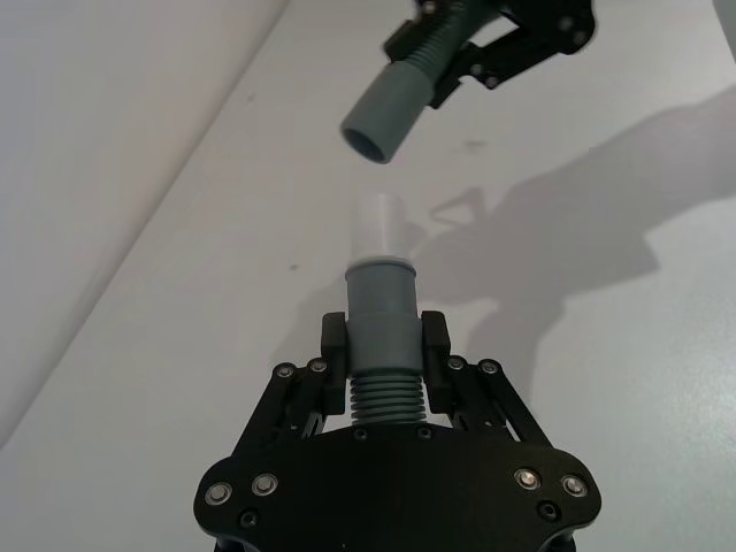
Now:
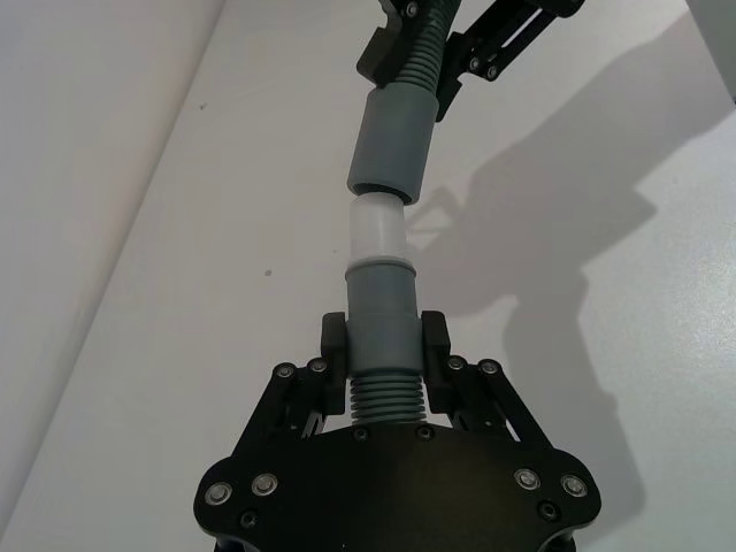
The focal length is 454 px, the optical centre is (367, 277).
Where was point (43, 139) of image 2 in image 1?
[106, 102]
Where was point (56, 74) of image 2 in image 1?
[130, 44]
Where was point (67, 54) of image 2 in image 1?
[143, 28]
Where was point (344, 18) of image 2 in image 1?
hidden
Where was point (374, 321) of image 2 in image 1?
moved
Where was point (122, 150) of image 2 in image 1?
[174, 127]
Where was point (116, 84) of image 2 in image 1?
[181, 64]
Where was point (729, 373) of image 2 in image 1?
out of view
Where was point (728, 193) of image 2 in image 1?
out of view
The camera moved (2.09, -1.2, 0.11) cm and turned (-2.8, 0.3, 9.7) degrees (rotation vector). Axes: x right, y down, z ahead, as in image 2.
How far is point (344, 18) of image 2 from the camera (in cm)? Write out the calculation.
Same point in image 1: hidden, so can't triangulate
Estimated depth: about 47.4 cm
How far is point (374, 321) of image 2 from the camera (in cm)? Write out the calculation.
Same point in image 1: it moved, so can't triangulate
Estimated depth: about 16.2 cm
